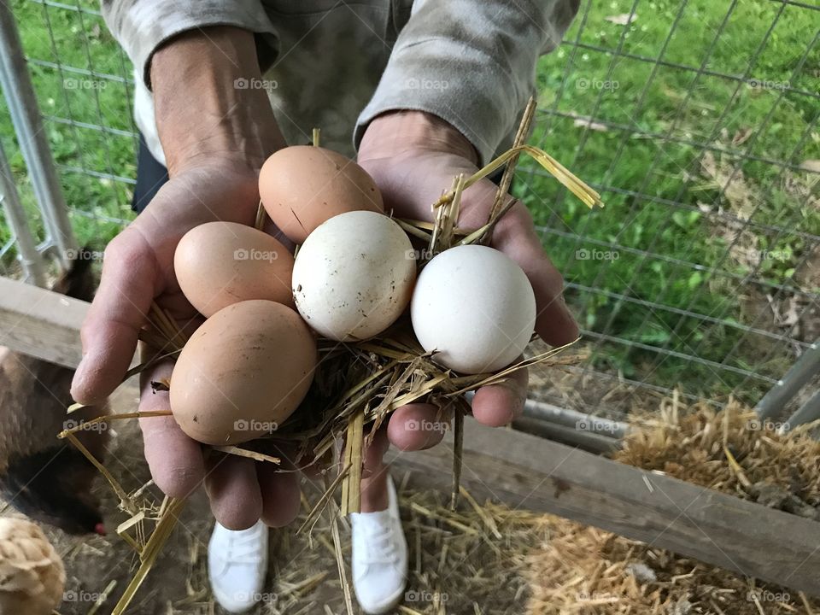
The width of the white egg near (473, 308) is four centimetres.
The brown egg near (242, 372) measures four centimetres across.
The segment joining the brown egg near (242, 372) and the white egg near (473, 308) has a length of eight centimetres.
